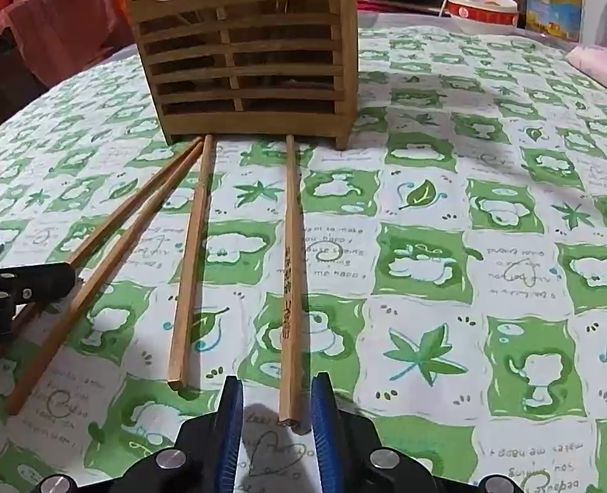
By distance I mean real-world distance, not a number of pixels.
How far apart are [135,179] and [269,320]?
0.513 ft

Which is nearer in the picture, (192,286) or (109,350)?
(109,350)

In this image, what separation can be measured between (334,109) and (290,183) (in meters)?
0.060

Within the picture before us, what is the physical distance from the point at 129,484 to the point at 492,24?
2.153 feet

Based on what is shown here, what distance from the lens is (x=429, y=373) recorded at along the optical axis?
125 mm

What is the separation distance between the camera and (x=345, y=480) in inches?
2.72

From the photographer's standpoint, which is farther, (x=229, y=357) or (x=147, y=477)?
(x=229, y=357)

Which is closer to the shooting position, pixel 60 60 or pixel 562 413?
pixel 562 413

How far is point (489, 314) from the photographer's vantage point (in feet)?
0.458

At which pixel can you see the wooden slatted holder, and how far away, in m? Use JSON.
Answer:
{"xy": [250, 57], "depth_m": 0.220}

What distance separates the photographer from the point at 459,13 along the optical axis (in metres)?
0.488

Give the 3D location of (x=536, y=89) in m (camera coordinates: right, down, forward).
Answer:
(0.243, -0.171, 0.318)

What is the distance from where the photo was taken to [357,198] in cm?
19.9

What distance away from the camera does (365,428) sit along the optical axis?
0.288ft

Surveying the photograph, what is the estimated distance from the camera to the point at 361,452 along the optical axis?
0.078 metres

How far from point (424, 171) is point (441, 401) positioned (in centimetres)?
13.8

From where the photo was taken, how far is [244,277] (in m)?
0.167

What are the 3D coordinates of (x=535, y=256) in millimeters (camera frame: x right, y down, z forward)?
(112, 2, 159)
